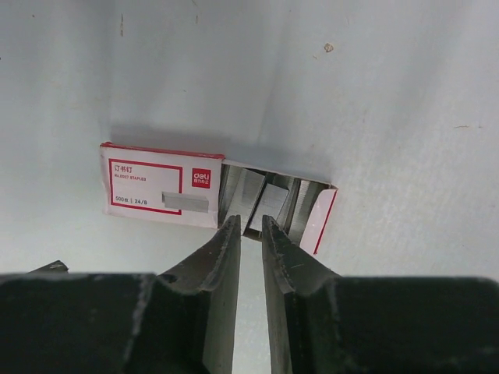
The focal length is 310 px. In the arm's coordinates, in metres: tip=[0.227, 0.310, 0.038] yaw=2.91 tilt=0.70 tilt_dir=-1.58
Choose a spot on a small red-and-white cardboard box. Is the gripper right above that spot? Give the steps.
Small red-and-white cardboard box: pixel (146, 179)
Spot straight below the gripper: (255, 215)
Offset right in the image ≈ -0.059 m
Offset up in the image ≈ 0.019 m
Image right, in the arm's axes = (cos(yaw), sin(yaw)) = (cos(2.91), sin(2.91)) = (-0.973, 0.230)
Image up, in the arm's axes = (-sin(yaw), cos(yaw)) = (-0.230, -0.973)
Move = offset right × image right + offset up × image up = -0.059 × (-0.973, 0.230) + 0.019 × (-0.230, -0.973) = (0.053, -0.032) m
Goal = tip + move = (0.227, 0.310) + (0.053, -0.032) = (0.280, 0.278) m
Distance to move = √(0.053² + (-0.032)²) = 0.062 m
Lined up (within 0.02 m)? 0.062 ≥ 0.02, so no
